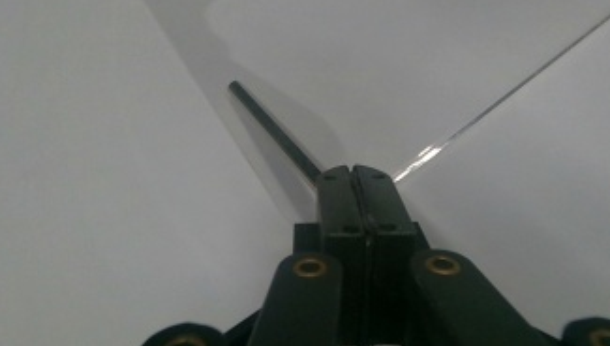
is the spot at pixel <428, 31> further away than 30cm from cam No
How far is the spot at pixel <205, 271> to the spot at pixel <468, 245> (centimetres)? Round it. 8cm
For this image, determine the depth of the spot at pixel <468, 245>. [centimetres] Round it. 11cm
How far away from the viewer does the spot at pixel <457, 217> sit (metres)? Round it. 0.12m
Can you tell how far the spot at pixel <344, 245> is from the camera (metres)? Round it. 0.08m
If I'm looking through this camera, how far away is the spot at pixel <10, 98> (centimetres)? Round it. 17cm
